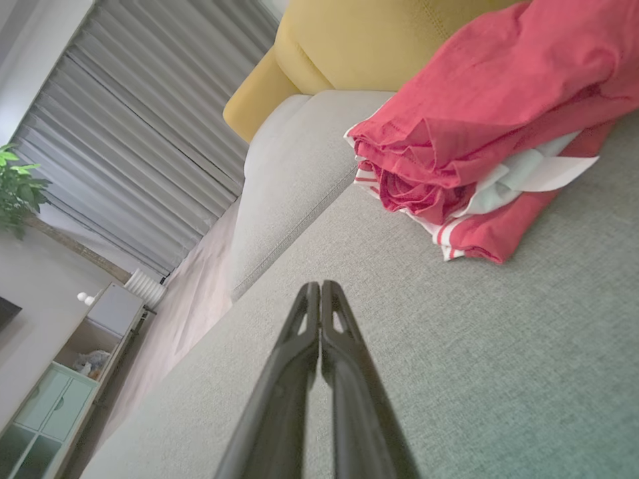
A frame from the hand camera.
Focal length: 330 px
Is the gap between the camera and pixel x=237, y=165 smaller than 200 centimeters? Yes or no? No
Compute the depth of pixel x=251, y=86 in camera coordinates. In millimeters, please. 2573 millimeters
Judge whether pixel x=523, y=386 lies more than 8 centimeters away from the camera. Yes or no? Yes
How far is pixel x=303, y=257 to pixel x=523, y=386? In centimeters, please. 26.1 centimeters
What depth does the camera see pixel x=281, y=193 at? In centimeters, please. 71.2 centimeters
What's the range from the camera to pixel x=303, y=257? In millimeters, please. 370 millimeters
